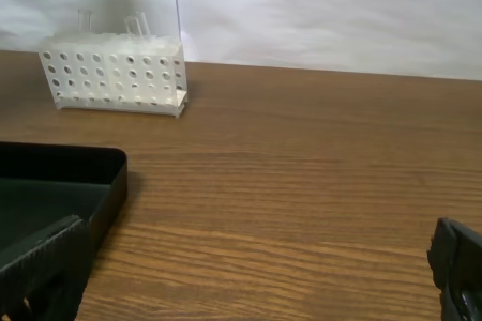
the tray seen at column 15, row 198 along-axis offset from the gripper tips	0.19 meters.
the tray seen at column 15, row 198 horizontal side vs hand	Left.
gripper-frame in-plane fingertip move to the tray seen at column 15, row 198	Left 0.24 meters; down 0.15 meters.
